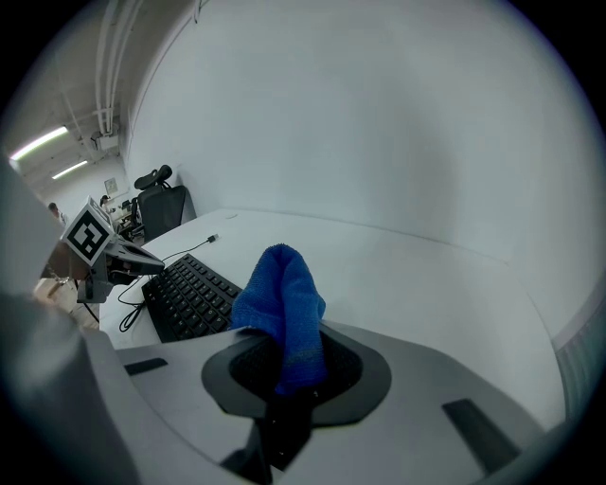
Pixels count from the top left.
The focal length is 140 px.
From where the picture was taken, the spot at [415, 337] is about 134 mm away.
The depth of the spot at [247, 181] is 525 mm.
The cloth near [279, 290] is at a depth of 99 mm.
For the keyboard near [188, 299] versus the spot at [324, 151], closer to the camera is the keyboard near [188, 299].
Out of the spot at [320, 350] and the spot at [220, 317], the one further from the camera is the spot at [220, 317].
